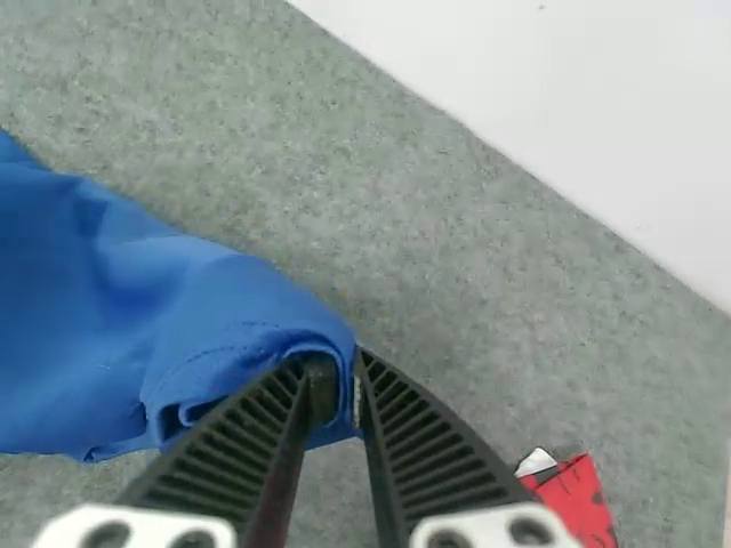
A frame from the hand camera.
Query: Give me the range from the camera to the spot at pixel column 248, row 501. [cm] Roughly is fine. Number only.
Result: 8
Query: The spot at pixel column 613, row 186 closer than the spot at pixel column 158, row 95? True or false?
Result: false
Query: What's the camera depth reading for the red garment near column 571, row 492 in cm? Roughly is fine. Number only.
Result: 37
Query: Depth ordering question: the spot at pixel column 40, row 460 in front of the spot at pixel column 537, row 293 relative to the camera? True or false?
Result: true
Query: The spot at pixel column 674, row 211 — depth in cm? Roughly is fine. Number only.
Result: 48
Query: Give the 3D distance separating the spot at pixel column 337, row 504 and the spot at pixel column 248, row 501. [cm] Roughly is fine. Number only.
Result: 28
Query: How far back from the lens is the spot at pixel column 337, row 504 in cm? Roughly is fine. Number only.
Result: 34
